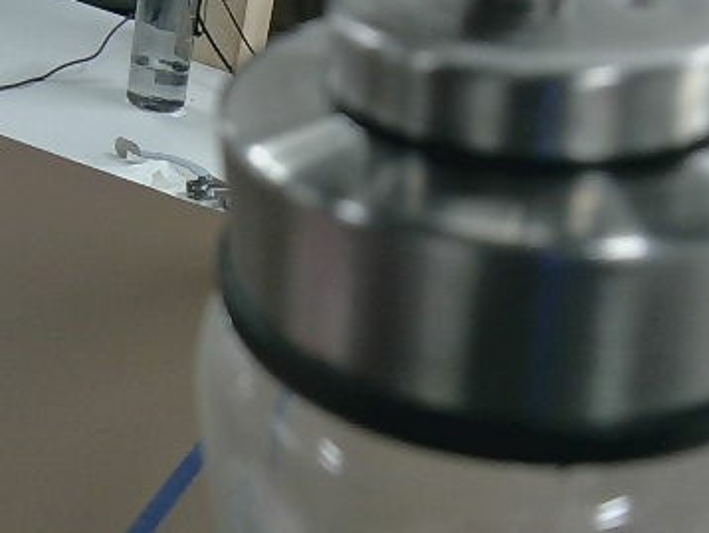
Q1. Check: the spot at pixel (54,250) nearer than 0.4 metres to camera? Yes or no?
A1. no

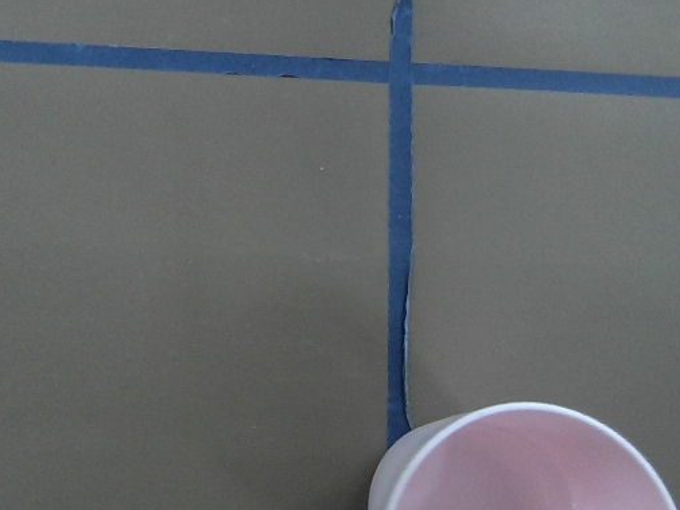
Q2. Check: the spot at pixel (269,423) nearer than 0.4 metres to camera? Yes or no?
A2. yes

